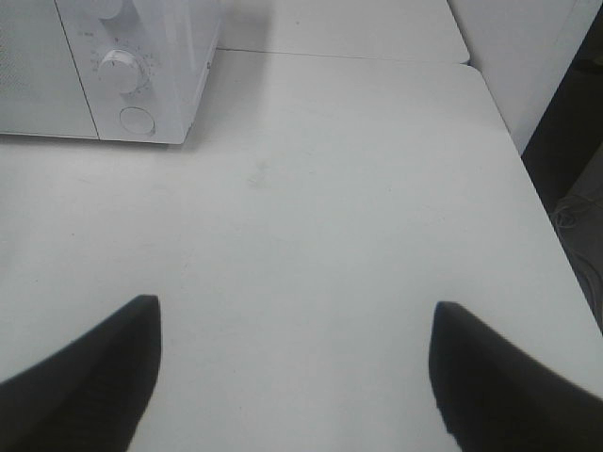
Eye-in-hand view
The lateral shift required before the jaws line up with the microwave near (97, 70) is 0.189 metres left.
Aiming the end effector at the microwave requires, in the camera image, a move up.
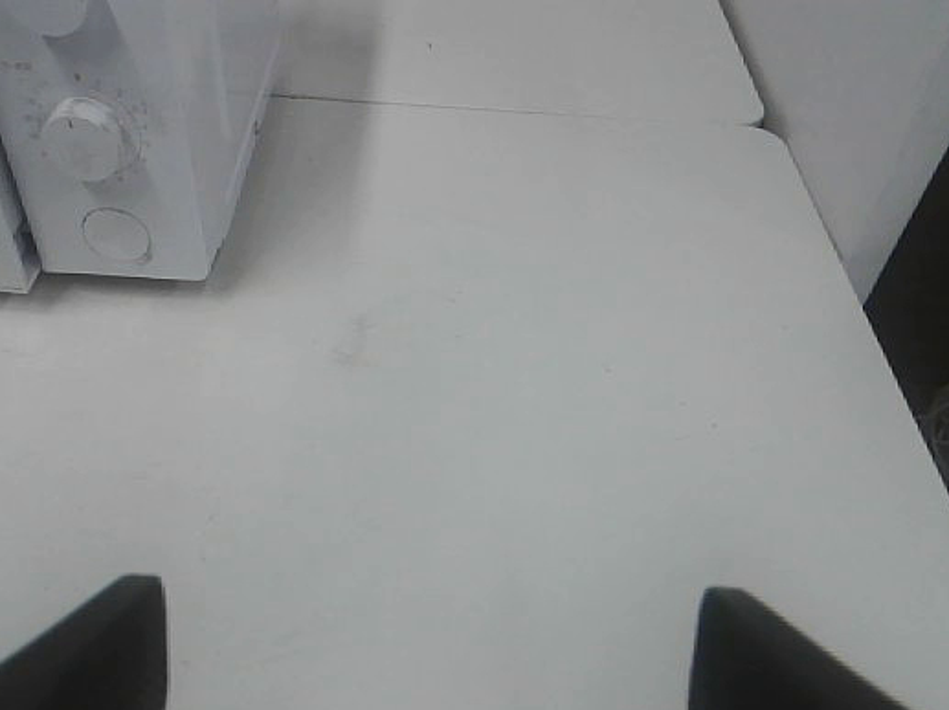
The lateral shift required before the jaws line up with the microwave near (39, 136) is 0.191 metres left.
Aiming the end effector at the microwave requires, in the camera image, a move up.
